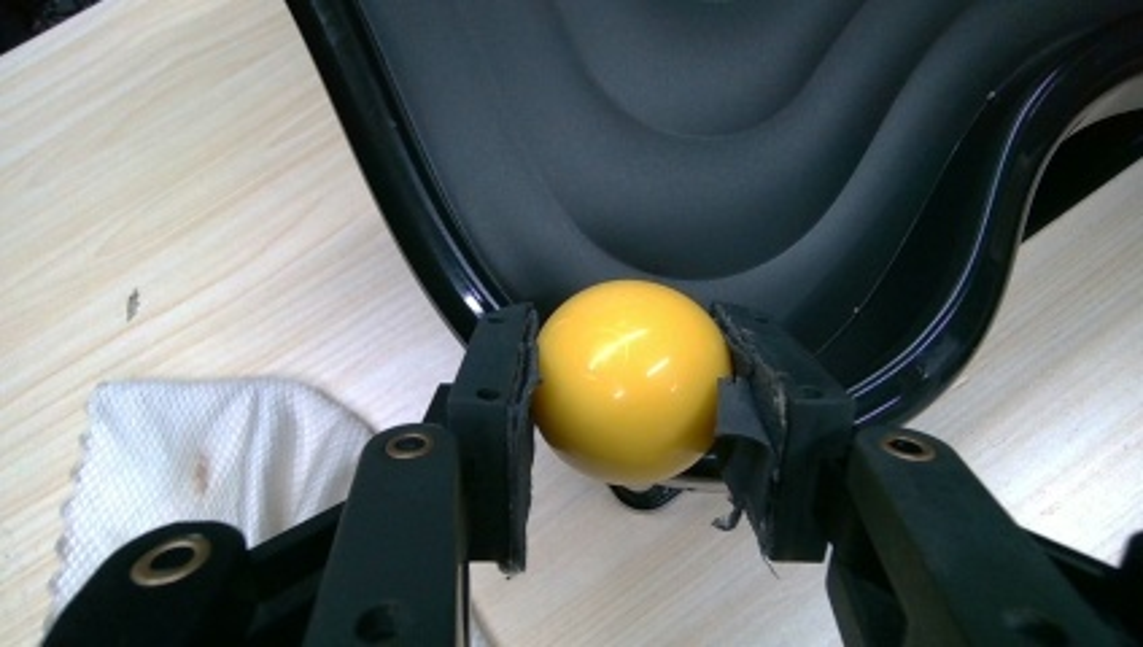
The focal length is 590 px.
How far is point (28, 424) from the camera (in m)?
0.258
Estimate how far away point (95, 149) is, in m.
0.313
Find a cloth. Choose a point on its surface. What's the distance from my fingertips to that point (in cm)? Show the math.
Where the fingertips would meet: pixel (620, 362), depth ≈ 11.4 cm
Cloth: pixel (233, 451), depth ≈ 23.8 cm
Forward = object depth - fingertip depth = 23.8 - 11.4 = 12.4 cm
Right of the fingertips ≈ -14.8 cm
Down from the fingertips ≈ 4.5 cm
Distance = √(forward² + right² + down²) = √(12.4² + (-14.8)² + 4.5²) = 19.8 cm
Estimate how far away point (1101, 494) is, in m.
0.195
